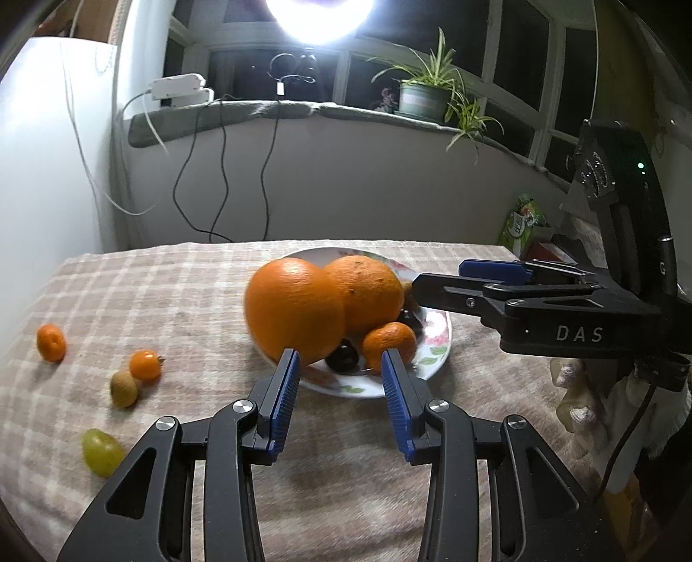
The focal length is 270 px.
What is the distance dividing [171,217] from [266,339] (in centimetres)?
53.3

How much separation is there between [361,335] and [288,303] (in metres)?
0.077

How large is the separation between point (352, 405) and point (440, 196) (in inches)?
26.59

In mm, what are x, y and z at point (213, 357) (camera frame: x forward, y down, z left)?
(196, 58, 105)

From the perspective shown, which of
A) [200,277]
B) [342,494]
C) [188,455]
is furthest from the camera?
[200,277]

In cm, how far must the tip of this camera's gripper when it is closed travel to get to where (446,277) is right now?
6.8

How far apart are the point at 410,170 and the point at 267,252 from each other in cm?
46.9

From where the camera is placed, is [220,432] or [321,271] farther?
[321,271]

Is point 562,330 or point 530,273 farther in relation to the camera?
point 530,273

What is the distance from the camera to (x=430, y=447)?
0.200ft

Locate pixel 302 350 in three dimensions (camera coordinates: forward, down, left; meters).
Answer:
(0.149, 0.036, 0.022)

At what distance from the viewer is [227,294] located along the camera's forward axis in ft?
0.845

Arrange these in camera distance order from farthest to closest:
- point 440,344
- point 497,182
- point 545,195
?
point 545,195
point 497,182
point 440,344

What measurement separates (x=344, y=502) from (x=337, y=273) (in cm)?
16.4

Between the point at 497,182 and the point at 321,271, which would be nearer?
the point at 321,271

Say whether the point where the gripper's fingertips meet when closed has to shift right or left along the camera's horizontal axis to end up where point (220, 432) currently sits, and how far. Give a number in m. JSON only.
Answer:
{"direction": "left", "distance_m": 0.036}

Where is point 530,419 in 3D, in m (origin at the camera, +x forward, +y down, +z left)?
(0.170, 0.118, -0.168)

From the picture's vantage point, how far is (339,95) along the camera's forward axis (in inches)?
41.79

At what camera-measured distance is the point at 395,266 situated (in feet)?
0.925

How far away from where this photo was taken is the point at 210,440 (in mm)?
61

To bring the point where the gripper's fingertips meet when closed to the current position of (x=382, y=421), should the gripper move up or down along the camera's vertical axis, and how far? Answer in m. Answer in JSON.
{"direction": "down", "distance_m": 0.060}

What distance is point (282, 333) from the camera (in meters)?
0.145

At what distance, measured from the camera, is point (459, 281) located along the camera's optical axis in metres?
0.127

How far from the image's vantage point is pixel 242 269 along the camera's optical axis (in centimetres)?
29.4

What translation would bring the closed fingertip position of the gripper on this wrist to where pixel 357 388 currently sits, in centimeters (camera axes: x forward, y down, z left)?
(3.3, 3.1, -1.1)

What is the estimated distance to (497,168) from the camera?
66.9 cm

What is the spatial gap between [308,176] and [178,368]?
0.504 metres
